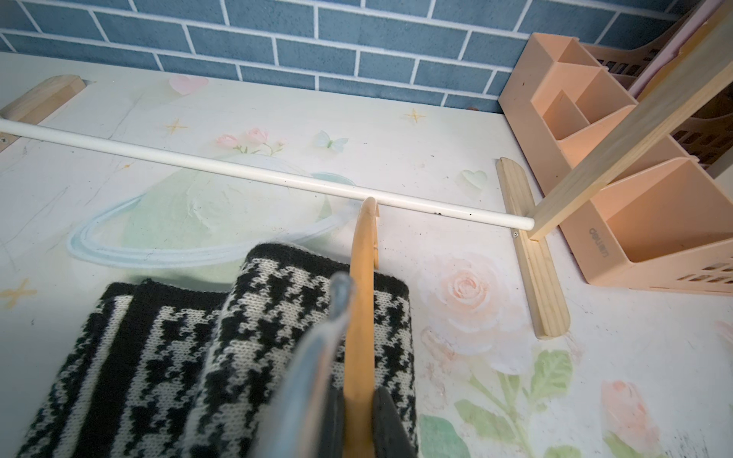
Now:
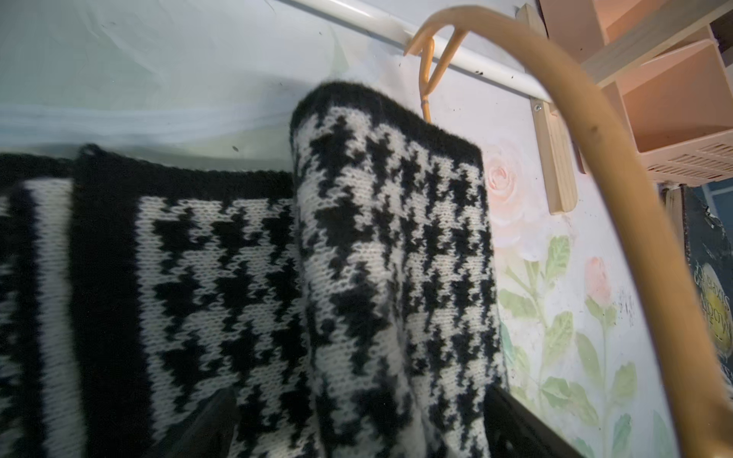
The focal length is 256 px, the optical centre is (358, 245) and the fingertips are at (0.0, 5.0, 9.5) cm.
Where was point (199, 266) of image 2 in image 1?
[177, 351]
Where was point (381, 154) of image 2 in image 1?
[281, 285]
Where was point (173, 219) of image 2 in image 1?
[174, 320]
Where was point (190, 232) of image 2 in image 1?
[180, 329]
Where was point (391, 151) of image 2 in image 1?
[293, 282]
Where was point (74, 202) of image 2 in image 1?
[128, 308]
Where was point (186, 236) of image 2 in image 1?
[177, 331]
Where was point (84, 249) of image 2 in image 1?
[123, 333]
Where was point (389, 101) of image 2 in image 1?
[299, 252]
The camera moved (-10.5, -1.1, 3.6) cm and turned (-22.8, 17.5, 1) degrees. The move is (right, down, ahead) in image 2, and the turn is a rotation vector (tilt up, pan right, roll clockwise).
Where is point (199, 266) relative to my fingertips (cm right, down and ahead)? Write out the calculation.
Same point in image 1: (177, 351)
Lens distortion: small
Corrected for the turn = (177, 351) rotated by (22.8, -17.5, -1) degrees = (54, 263)
Parallax in x = 54 - 199 = -145 px
Pixels from centre = 54 - 358 = -304 px
Depth = (focal length * move right - pixels from centre * move ahead) / parallax = (256 * (-10.5) - (-304) * 3.6) / (-145) = (-2688 - (-1094.4)) / (-145) = -1593.6 / (-145) = 11.0 cm
Right of the camera = (x - centre x) * depth / focal length = (199 - 358) * 11.0 / 256 = -6.8 cm
Down from the camera = (y - centre y) * depth / focal length = (266 - 245) * 11.0 / 256 = 0.9 cm
From the fingertips = (right, down, depth) - fingertips = (-6.8, 0.9, 11.0) - (0.0, 5.0, 9.5) = (-6.8, -4.1, 1.5) cm
Between the fingers? no
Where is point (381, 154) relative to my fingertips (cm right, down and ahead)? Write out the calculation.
Same point in image 1: (281, 285)
Lens distortion: small
Corrected for the turn = (281, 285) rotated by (22.8, -17.5, -1) degrees = (180, 181)
Parallax in x = 180 - 381 = -201 px
Pixels from centre = 180 - 358 = -178 px
Depth = (focal length * move right - pixels from centre * move ahead) / parallax = (256 * (-10.5) - (-178) * 3.6) / (-201) = (-2688 - (-640.8)) / (-201) = -2047.2 / (-201) = 10.2 cm
Right of the camera: about 0.9 cm
Down from the camera: about -3.4 cm
From the fingertips = (right, down, depth) - fingertips = (0.9, -3.4, 10.2) - (0.0, 5.0, 9.5) = (0.9, -8.4, 0.7) cm
Between the fingers? no
